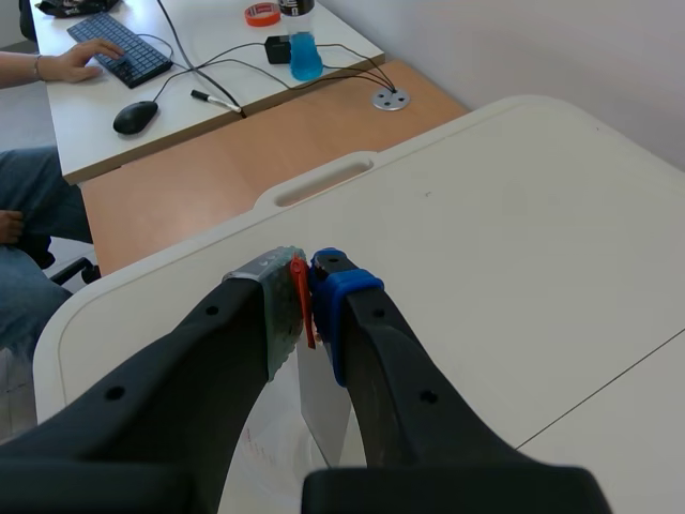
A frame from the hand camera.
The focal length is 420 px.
What would you say the width of the mouse at x=134, y=117 is in cm? Number only.
=> 5.3
Could you estimate how far the mouse at x=134, y=117 is from the camera in cm? Number only.
=> 81.1
Can you estimate how far the metal plate at x=386, y=101 is from the mouse at x=134, y=117 in cm? Number only.
=> 49.6
